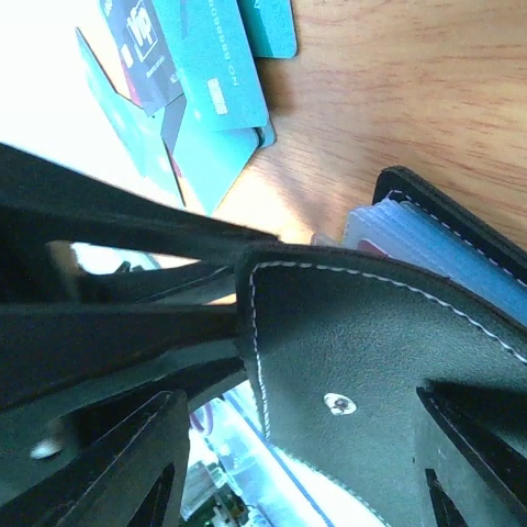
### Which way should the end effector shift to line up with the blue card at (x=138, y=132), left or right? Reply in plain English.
Measured against the claw, the blue card at (x=138, y=132) lies left.

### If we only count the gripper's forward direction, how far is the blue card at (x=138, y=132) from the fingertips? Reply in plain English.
The forward offset of the blue card at (x=138, y=132) from the gripper's fingertips along the tool axis is 18.2 centimetres.

